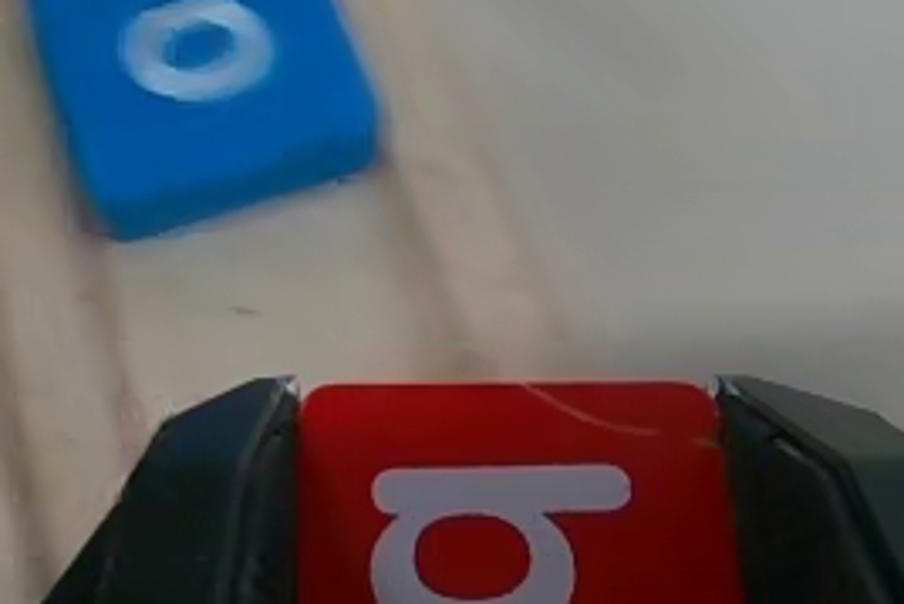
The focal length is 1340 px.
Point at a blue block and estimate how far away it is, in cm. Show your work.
Location: (207, 82)
Edges: (57, 113), (341, 25)
Apparent span = √((341 - 57)² + (113 - 25)²) = 297 px
Real span ≈ 3.0 cm
Depth = focal length · real span / apparent span = 1340 · 3.0 / 297 = 13.5 cm
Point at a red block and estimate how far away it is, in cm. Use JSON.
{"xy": [521, 588], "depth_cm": 8.9}
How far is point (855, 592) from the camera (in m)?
0.072
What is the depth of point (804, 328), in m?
0.134
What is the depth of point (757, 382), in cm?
9.8
